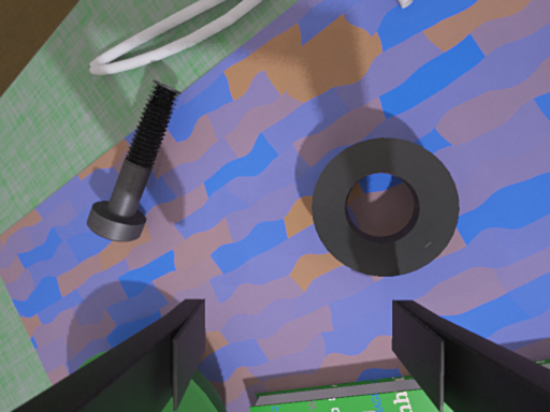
Give the 3D distance separating the bolt @ [134, 172] and the spot at pixel [266, 293]. Measure in meters.
0.100
How far into the scene is the bolt @ [134, 172], counting from the camera? Measure in meters.
0.175
Which is closer: the spot at pixel [149, 3], the spot at pixel [394, 11]?
spot at pixel [394, 11]
